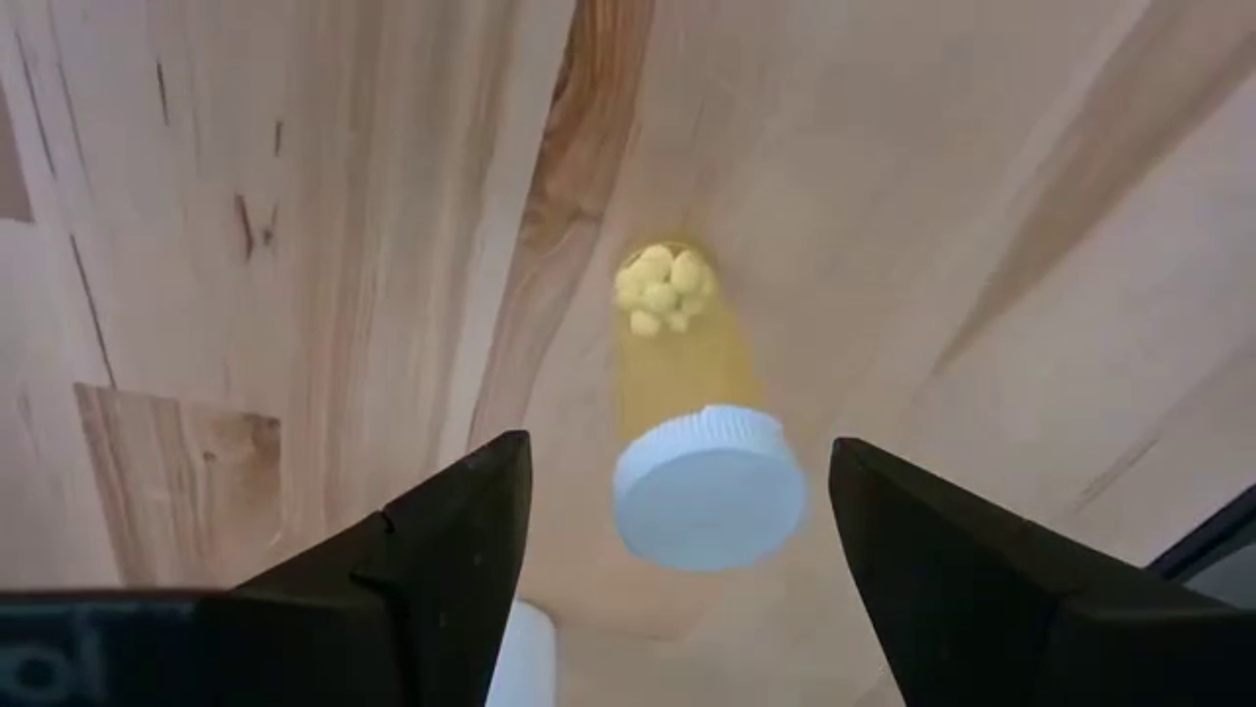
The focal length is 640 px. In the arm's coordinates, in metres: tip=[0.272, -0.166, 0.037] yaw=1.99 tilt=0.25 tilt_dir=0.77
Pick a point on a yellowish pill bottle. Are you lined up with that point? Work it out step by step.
Yellowish pill bottle: at (709, 474)
Where the gripper would land: (663, 352)
Offset right in the picture ~ -0.004 m
Offset up in the picture ~ 0.028 m, ignoring height (the point only appears below the landing spot because of the viewpoint)
Picture right, in the arm's axes = (cos(yaw), sin(yaw)) = (cos(1.99), sin(1.99)) = (-0.407, 0.913)
Picture up, in the arm's axes = (-sin(yaw), cos(yaw)) = (-0.913, -0.407)
Move = offset right * picture right + offset up * picture up = -0.004 * (-0.407, 0.913) + 0.028 * (-0.913, -0.407) = (-0.024, -0.015) m
New position = tip + move = (0.272, -0.166) + (-0.024, -0.015) = (0.248, -0.181) m
Distance to move = sqrt((-0.024)**2 + (-0.015)**2) = 0.028 m
Lined up (within 0.02 m)? 0.028 >= 0.02, so no
